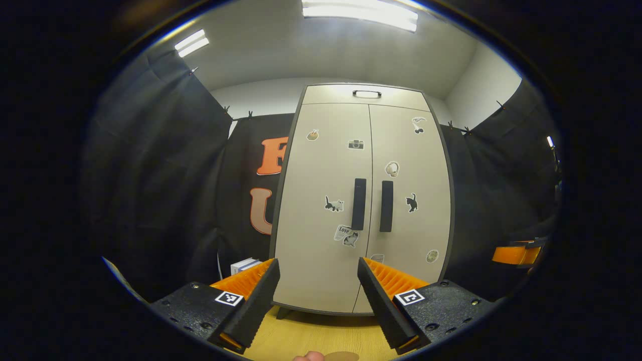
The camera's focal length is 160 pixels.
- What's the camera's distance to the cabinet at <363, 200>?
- The picture puts the cabinet at <363, 200> at a depth of 15.0in.
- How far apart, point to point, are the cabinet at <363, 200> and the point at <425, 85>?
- Going straight from the cabinet at <363, 200> to the point at <425, 85> covers 83.8in.
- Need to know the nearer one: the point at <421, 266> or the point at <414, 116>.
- The point at <421, 266> and the point at <414, 116> differ in depth, and the closer of them is the point at <421, 266>.
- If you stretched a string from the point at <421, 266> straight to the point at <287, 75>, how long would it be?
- The distance separating the point at <421, 266> and the point at <287, 75> is roughly 85.2in.
